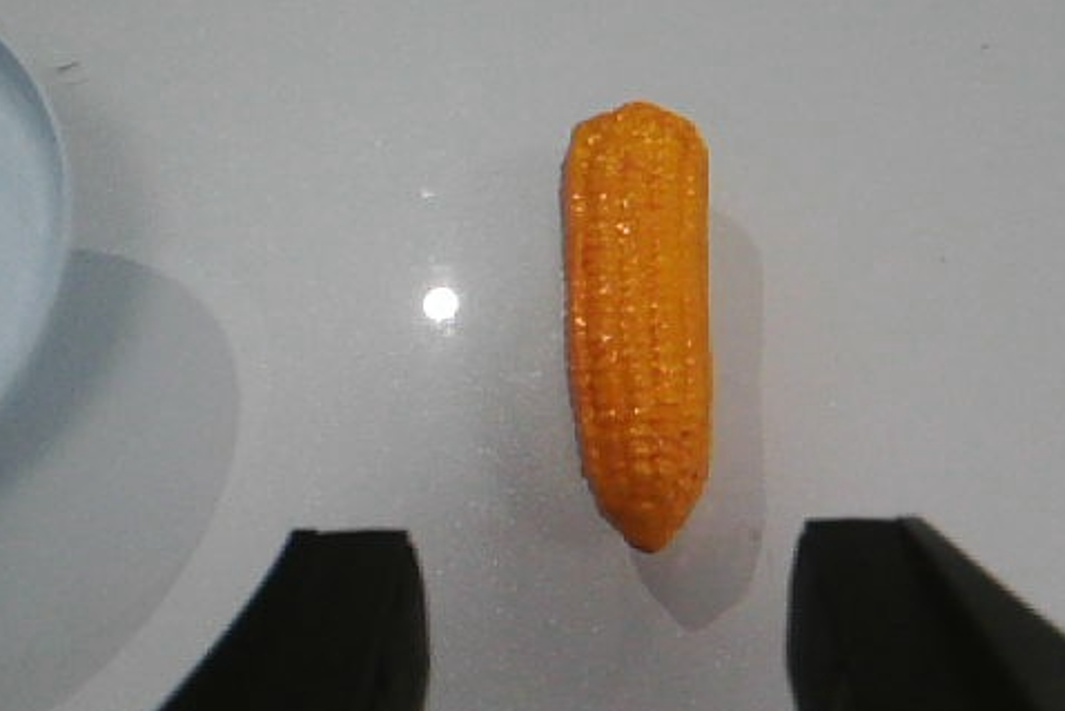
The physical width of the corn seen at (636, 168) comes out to 4.0cm.
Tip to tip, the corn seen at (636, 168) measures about 13.5cm.
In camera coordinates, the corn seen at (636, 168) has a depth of 32.3cm.
